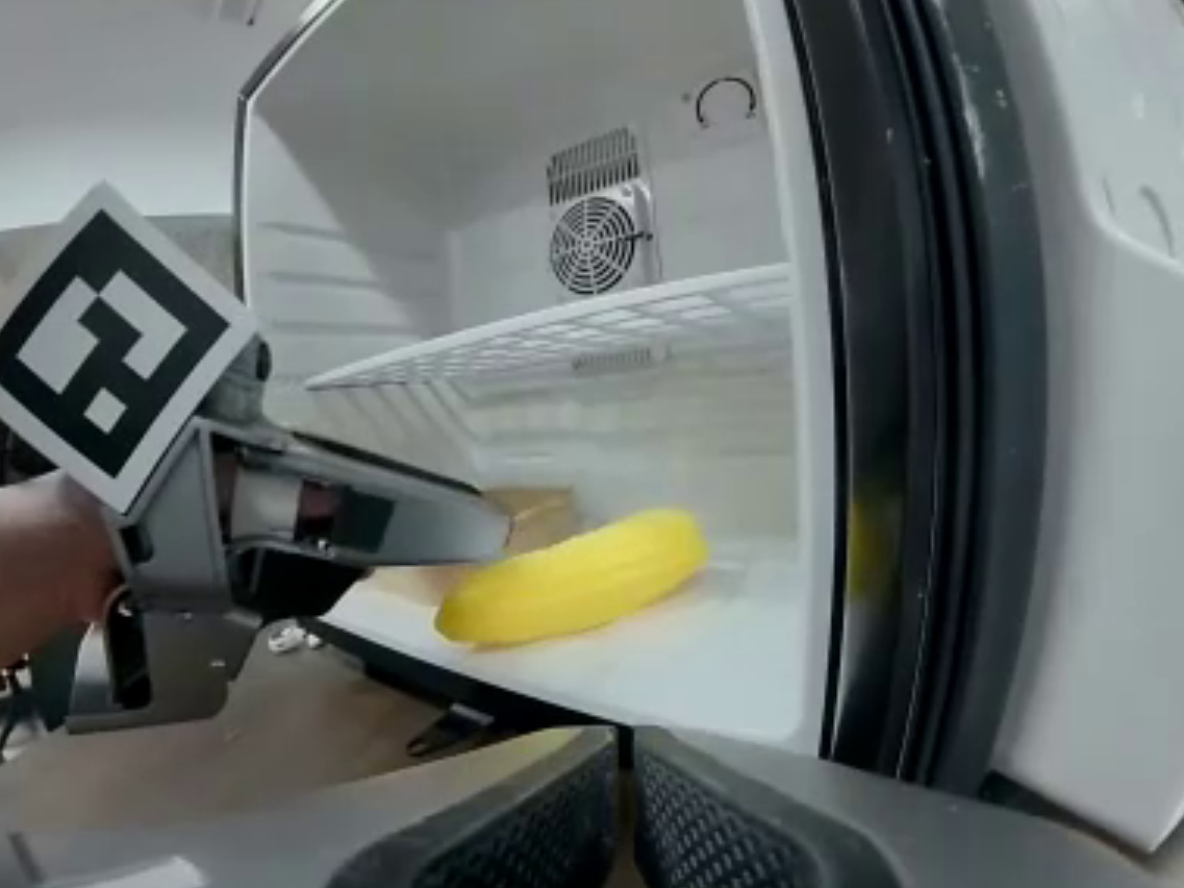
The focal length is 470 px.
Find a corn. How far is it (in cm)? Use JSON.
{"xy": [576, 573], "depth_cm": 25.1}
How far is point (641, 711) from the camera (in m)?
0.199
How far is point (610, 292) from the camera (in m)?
0.383
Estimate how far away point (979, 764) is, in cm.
9.9
